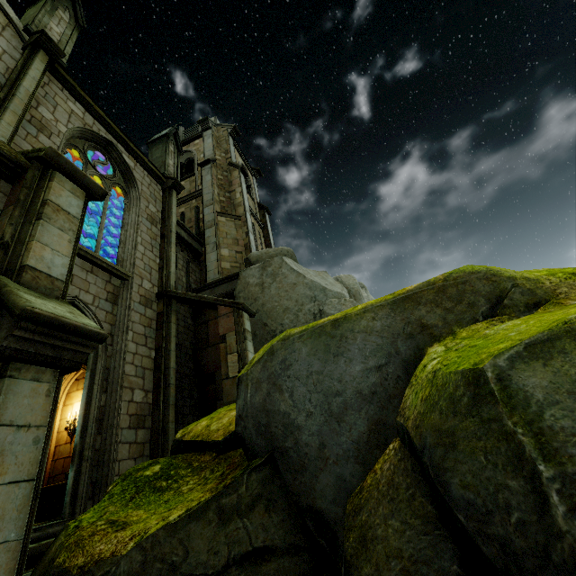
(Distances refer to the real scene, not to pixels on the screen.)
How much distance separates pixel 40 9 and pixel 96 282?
30.8ft

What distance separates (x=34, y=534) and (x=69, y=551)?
4.64 m

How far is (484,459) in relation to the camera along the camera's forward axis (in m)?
1.42

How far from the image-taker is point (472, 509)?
1415mm

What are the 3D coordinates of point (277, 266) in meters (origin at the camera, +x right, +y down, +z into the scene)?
(-0.43, -0.89, 12.09)

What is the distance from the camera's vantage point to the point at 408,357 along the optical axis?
2.88m

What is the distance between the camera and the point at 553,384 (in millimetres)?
1369

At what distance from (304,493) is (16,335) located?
3.17 metres

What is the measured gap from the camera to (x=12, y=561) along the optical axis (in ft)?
7.78

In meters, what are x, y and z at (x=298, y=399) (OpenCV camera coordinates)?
(0.12, 1.28, 3.32)

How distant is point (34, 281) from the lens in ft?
11.5

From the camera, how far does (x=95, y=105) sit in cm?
1080

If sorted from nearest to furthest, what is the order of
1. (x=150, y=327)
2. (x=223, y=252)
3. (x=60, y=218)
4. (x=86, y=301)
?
(x=60, y=218), (x=86, y=301), (x=150, y=327), (x=223, y=252)

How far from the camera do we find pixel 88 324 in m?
3.32

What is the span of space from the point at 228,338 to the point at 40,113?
28.7 feet

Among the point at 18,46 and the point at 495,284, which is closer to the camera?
the point at 495,284

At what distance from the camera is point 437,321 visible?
288cm

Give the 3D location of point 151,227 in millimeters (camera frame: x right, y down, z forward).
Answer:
(-5703, -2541, 12047)

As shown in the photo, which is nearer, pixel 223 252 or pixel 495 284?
pixel 495 284

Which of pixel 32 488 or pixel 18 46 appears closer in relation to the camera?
pixel 32 488

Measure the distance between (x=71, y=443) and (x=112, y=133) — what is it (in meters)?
11.6

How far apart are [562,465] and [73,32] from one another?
16.8 m

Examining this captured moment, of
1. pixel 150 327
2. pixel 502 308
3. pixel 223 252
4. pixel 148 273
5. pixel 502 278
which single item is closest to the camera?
pixel 502 308
